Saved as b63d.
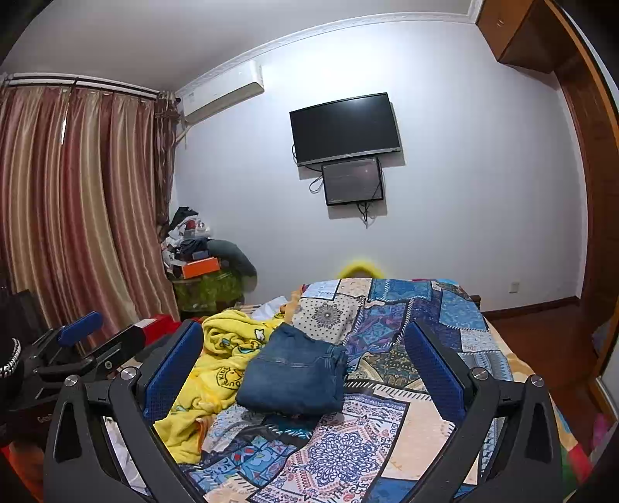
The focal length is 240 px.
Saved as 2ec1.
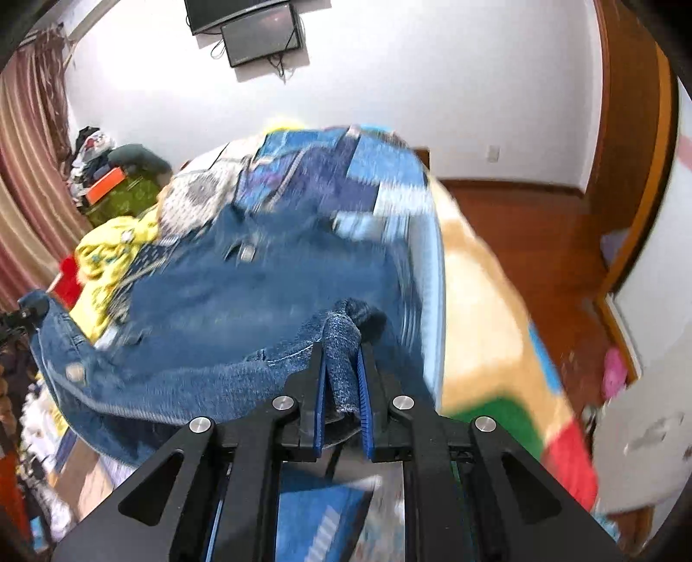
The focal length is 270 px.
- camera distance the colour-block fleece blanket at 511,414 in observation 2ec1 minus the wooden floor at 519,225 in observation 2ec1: -0.99m
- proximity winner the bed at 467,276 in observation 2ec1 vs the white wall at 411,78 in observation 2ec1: The bed
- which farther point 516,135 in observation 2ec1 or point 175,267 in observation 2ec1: Point 516,135 in observation 2ec1
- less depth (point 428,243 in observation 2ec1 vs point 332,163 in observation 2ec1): Point 428,243 in observation 2ec1
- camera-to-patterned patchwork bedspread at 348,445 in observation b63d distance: 0.31m
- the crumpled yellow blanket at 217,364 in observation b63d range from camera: 0.61m
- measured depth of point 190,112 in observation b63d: 1.70m
